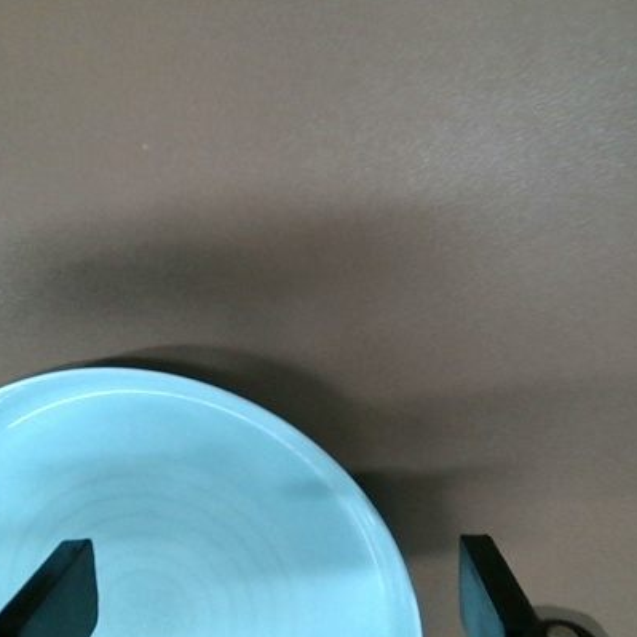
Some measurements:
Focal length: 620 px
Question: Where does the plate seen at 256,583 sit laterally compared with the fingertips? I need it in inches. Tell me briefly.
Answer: Something like 0.4 inches left.

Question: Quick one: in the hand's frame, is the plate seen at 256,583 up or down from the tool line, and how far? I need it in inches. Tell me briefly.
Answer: Move 1.3 inches down.

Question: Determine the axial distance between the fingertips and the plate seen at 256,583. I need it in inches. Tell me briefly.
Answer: Around 1.7 inches forward.

